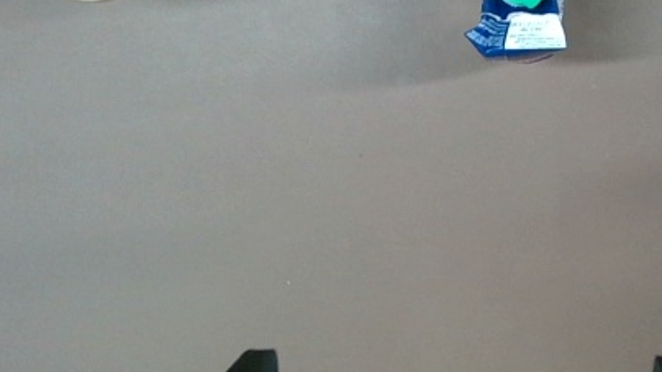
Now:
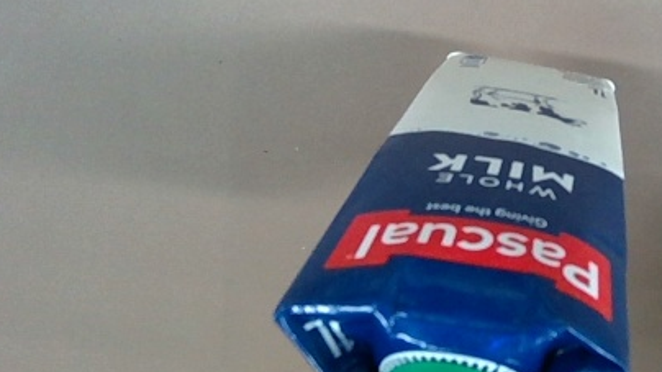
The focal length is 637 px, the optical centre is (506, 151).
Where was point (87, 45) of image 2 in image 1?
[453, 52]
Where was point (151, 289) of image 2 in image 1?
[509, 212]
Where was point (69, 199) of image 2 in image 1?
[450, 160]
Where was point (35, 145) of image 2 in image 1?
[425, 127]
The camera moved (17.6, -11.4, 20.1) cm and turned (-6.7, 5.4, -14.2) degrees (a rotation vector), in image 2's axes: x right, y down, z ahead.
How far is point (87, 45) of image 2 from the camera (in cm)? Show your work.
In image 1: (453, 52)
Lens distortion: small
Without the rotation = (453, 52) rotated by (6.7, -5.4, 14.2) degrees = (427, -45)
Shift in x = 427 - 87 = 340 px
Pixels from centre = 427 - 506 = -79 px
Depth = (focal length * move right - pixels from centre * move ahead) / shift = (637 * 17.6 - (-79) * 20.1) / 340 = (11211.2 - (-1587.9)) / 340 = 12799.1 / 340 = 37.6 cm
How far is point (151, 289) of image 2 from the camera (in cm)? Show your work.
In image 1: (509, 212)
Lens distortion: small
Without the rotation = (509, 212) rotated by (6.7, -5.4, 14.2) degrees = (444, 130)
Shift in x = 444 - 151 = 293 px
Pixels from centre = 444 - 506 = -62 px
Depth = (focal length * move right - pixels from centre * move ahead) / shift = (637 * 17.6 - (-62) * 20.1) / 293 = (11211.2 - (-1246.2)) / 293 = 12457.4 / 293 = 42.5 cm
